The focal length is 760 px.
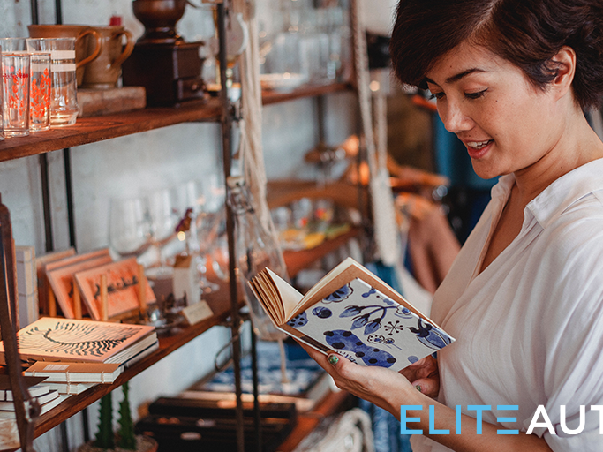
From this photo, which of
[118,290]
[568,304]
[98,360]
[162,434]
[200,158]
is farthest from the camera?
[200,158]

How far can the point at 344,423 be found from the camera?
93.3 inches

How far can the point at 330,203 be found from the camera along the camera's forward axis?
9.28 ft

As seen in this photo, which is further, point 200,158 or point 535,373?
point 200,158

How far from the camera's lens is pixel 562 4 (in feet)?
3.68

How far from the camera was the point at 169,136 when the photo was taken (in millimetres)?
2327

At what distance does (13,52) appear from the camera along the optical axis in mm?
1198

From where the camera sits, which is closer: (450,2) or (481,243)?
(450,2)

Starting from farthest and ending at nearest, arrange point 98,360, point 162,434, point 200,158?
point 200,158 > point 162,434 > point 98,360

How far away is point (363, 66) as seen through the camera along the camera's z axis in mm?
2633

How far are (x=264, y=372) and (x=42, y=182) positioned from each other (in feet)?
3.68

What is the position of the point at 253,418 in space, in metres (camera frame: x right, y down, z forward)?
(-0.13, 0.53, 2.08)

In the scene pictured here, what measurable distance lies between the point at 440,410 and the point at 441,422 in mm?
21

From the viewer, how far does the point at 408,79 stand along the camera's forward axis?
1.28 metres

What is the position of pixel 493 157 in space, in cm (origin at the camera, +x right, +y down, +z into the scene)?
(32, -11, 124)

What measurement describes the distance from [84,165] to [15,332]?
2.98 ft

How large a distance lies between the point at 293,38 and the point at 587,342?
1680 mm

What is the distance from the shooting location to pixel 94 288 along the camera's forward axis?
1.63 m

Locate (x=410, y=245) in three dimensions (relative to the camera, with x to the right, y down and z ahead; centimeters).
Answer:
(44, 8, 301)

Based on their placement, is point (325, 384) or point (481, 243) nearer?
point (481, 243)

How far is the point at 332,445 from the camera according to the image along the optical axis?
227 centimetres

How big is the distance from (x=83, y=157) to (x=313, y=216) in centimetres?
103

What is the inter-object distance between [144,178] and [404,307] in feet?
4.07
